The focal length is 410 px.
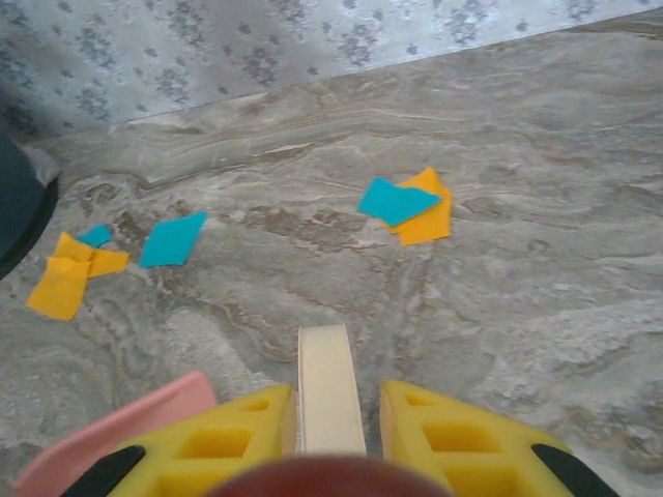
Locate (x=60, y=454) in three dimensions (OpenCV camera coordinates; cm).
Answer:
(-20.3, 15.3, 29.9)

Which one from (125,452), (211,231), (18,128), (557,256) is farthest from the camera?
(18,128)

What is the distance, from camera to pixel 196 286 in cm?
36.2

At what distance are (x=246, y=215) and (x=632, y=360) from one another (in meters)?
0.32

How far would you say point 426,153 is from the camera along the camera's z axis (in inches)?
14.99

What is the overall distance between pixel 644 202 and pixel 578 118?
0.332ft

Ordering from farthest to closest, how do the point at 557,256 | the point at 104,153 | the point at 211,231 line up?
the point at 104,153
the point at 211,231
the point at 557,256

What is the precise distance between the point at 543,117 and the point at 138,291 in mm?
408

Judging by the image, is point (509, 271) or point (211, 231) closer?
point (509, 271)

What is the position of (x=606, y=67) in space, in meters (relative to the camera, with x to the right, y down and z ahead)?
(0.262, -0.174, 0.383)

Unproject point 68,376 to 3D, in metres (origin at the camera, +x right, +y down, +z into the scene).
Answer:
(-0.226, 0.109, 0.343)

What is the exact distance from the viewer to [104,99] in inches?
20.28

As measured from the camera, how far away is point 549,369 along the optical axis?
256 millimetres

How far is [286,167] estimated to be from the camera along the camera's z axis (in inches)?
16.44

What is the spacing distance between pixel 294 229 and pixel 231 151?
0.15m

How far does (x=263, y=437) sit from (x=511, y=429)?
0.04m

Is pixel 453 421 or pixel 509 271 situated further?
pixel 509 271

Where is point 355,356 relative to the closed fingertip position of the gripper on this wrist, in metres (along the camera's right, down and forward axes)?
(0.016, 0.043, 0.199)

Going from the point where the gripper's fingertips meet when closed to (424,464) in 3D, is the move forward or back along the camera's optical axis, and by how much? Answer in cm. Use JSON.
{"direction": "back", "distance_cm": 3.4}

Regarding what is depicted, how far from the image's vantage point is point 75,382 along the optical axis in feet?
1.11

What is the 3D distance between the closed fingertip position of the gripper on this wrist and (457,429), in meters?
0.03

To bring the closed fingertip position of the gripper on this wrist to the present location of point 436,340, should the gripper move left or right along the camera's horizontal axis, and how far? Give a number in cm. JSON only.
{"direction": "right", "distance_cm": 7.2}

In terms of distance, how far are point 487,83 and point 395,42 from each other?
0.369ft

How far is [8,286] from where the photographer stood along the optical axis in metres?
0.42

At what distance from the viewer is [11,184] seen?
1.432 feet

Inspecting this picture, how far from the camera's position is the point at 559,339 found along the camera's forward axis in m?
0.27

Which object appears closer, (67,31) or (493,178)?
(493,178)
